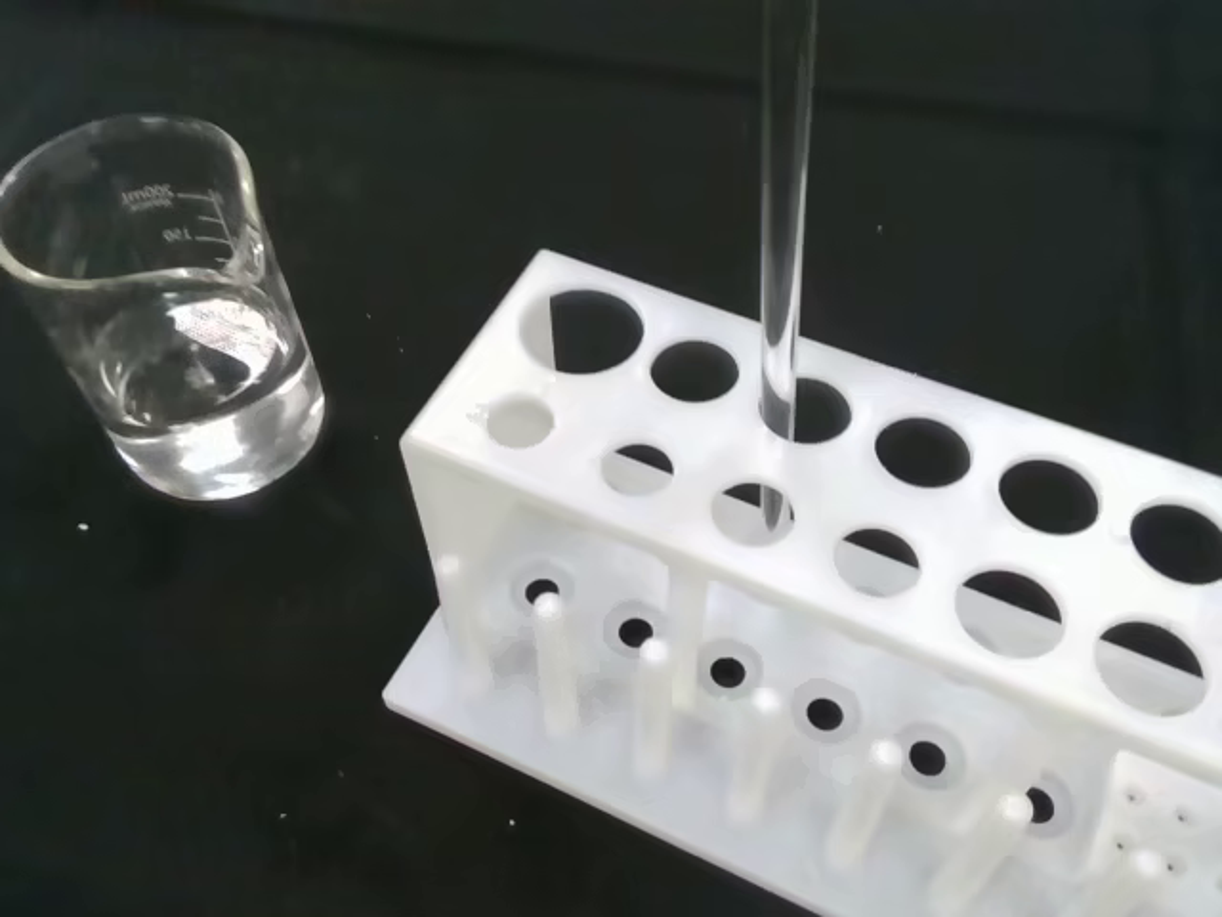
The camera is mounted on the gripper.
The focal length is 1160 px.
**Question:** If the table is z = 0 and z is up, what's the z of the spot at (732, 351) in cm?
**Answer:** 8.8cm.

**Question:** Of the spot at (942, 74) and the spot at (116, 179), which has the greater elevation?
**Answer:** The spot at (116, 179).

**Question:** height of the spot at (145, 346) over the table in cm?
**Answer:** 6.5cm.

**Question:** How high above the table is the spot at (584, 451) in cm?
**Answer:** 8.8cm.

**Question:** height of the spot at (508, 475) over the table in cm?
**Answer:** 8.8cm.

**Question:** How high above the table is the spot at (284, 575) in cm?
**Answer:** 0.0cm.

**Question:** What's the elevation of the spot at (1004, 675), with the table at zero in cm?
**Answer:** 9.0cm.

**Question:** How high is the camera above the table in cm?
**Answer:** 30.4cm.

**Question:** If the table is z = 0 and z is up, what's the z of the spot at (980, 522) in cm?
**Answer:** 8.9cm.

